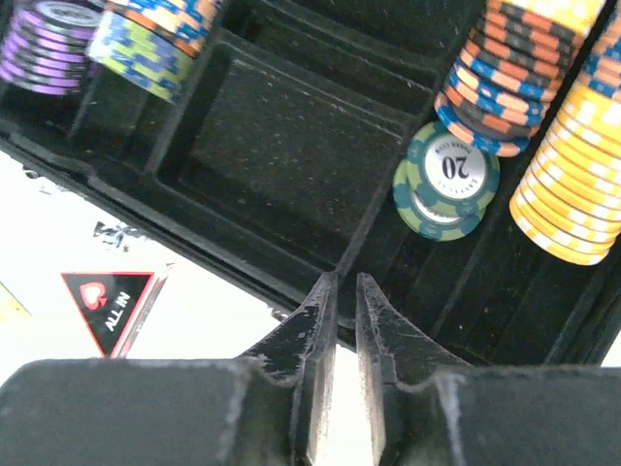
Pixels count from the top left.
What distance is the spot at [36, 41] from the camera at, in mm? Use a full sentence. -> Relative to the camera, the spot at [36, 41] sits at a depth of 190 millimetres.
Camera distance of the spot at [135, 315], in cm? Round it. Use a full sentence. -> In this image, the depth of the spot at [135, 315] is roughly 22 centimetres.
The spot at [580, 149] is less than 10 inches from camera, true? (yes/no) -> yes
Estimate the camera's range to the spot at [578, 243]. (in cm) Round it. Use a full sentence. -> Along the camera's viewing axis, the spot at [578, 243] is 14 centimetres out.
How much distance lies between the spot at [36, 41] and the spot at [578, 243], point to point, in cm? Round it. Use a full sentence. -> The estimated distance from the spot at [578, 243] to the spot at [36, 41] is 23 centimetres.
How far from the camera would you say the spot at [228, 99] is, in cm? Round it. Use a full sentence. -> The camera sees the spot at [228, 99] at a depth of 20 centimetres.
